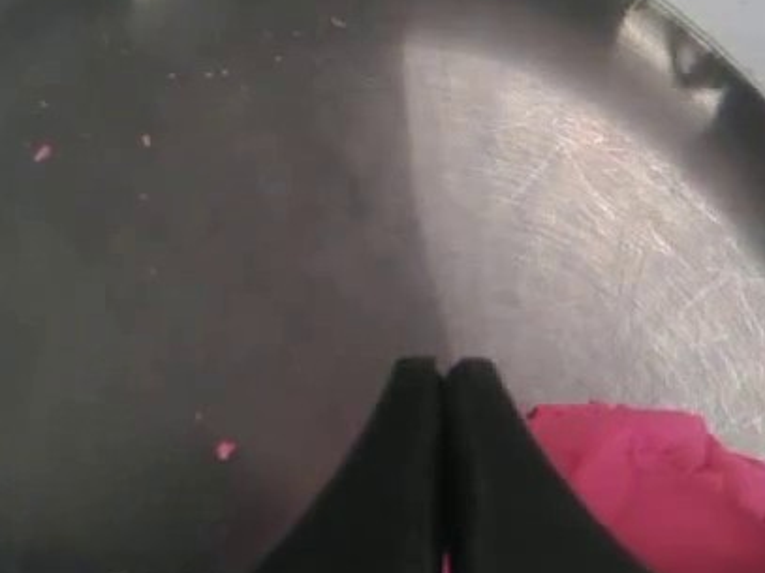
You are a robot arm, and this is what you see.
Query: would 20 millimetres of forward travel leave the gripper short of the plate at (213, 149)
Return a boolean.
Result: true
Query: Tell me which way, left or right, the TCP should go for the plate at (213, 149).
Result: left
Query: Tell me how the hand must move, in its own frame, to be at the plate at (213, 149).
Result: left 38 millimetres, up 24 millimetres and forward 41 millimetres
